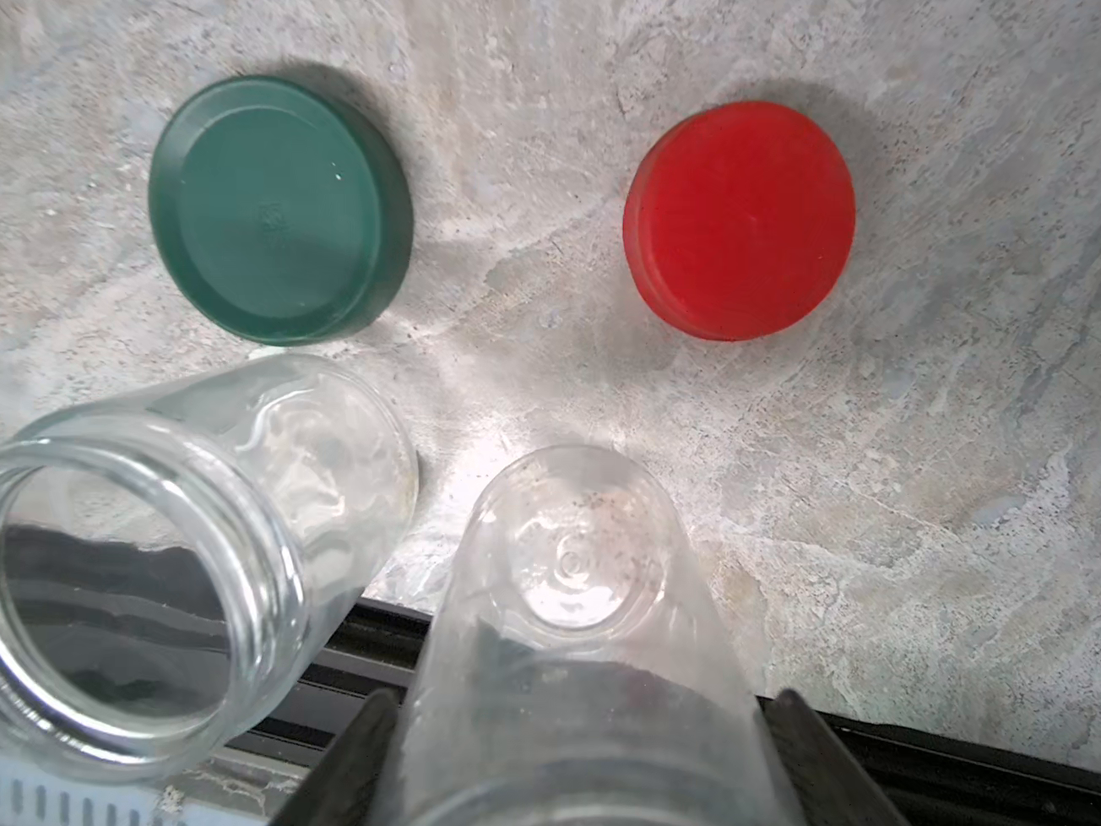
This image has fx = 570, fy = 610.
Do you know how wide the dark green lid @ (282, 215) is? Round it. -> around 3 inches
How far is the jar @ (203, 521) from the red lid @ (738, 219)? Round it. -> around 6 inches
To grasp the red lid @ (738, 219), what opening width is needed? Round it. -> around 3 inches
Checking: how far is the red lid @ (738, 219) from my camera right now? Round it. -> around 7 inches
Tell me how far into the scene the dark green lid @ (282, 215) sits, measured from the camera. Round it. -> around 7 inches
